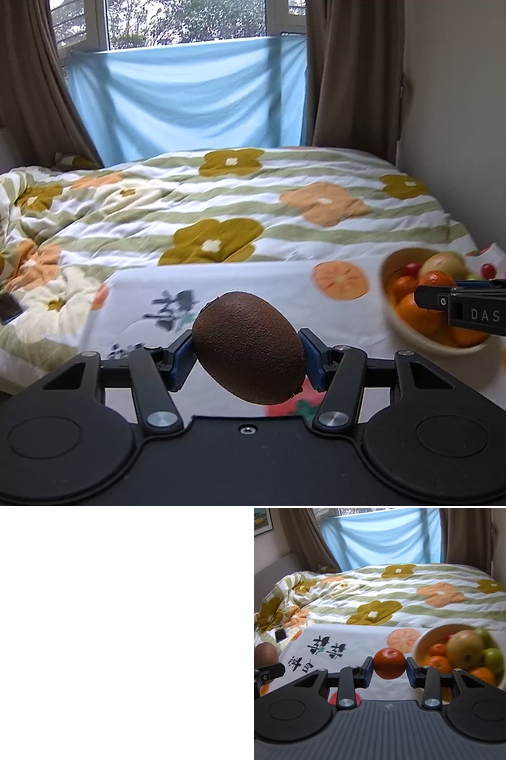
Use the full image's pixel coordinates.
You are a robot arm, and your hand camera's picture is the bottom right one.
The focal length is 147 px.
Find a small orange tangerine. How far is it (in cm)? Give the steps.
Pixel: (389, 663)
Edge pixels: (390, 647), (390, 679)
Apparent size = 679 - 647 = 32 px
Actual size ~ 3.1 cm
Distance from the camera = focal length * actual size / apparent size = 147 * 3.1 / 32 = 14.2 cm
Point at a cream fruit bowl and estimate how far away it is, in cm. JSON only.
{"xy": [420, 643], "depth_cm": 29.6}
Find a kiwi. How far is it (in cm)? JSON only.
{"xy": [265, 653], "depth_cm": 13.0}
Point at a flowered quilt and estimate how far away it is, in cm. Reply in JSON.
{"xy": [406, 597], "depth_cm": 82.6}
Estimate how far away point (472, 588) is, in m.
0.817
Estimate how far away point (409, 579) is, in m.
1.011
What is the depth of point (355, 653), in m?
0.342
